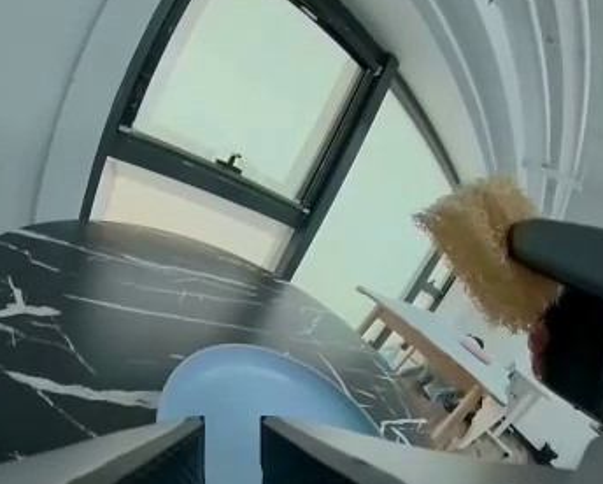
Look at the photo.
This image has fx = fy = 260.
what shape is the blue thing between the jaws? Round and flat
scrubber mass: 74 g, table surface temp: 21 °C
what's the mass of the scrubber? 74 g
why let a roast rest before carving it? Resting lets the juices settle back into the meat so less runs out when it's cut.
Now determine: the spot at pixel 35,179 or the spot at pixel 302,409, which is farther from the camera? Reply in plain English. In terms of distance to the camera, between the spot at pixel 35,179 and the spot at pixel 302,409 the larger belongs to the spot at pixel 35,179.
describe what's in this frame A wrist-view shot of a gripper at a light blue plate on a black marble-patterned table, with another gripper holding a tan fibrous scrubber on the right and windows behind.
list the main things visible blue plate, tan scrubber, black marbled table, grippers, windows, white-topped table
